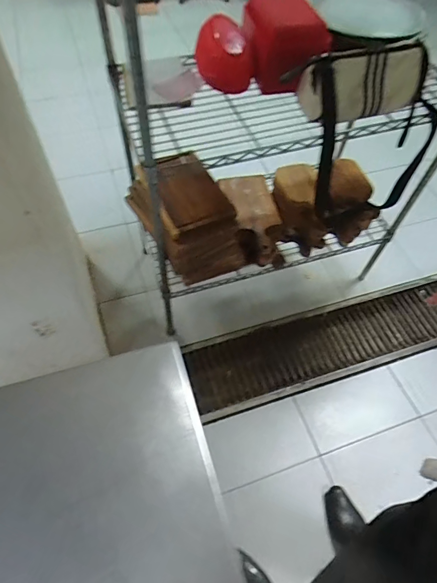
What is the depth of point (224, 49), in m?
0.913
